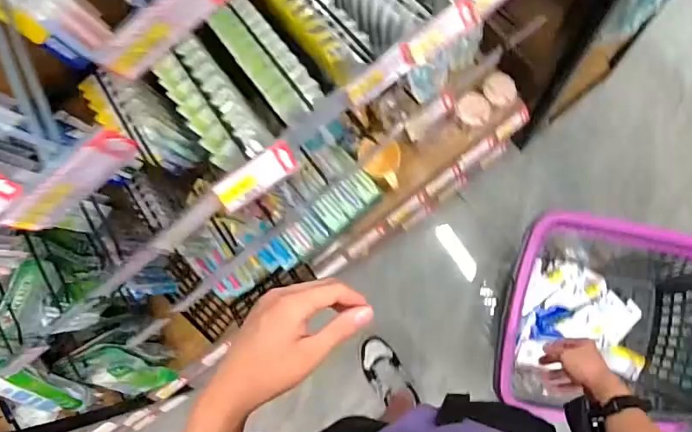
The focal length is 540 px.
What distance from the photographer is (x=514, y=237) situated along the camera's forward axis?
1504 mm

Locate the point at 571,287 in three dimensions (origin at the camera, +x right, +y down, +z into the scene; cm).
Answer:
(64.2, 20.8, 141.8)

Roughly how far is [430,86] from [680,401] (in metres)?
1.018

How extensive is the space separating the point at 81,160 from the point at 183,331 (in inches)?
39.78

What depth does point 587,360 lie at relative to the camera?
2.182 ft

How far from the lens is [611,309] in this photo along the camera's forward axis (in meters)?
1.411

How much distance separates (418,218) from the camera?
146.9cm

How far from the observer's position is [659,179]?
151.4cm

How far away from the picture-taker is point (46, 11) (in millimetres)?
477

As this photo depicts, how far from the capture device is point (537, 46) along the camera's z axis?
100.2cm

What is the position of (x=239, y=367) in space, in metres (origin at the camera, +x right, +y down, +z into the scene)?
(-0.084, 0.122, 0.411)

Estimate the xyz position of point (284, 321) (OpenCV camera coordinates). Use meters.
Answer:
(-0.048, 0.083, 0.414)

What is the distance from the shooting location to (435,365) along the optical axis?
1.485m

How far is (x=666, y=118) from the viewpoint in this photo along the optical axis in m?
1.545
